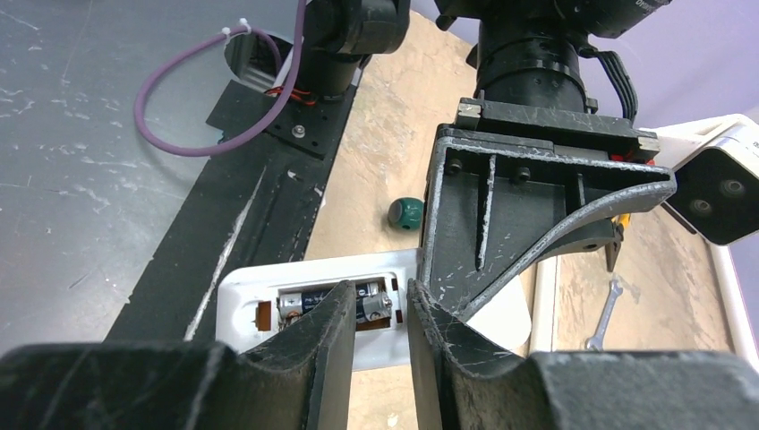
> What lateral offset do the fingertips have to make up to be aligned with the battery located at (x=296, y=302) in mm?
left by 36 mm
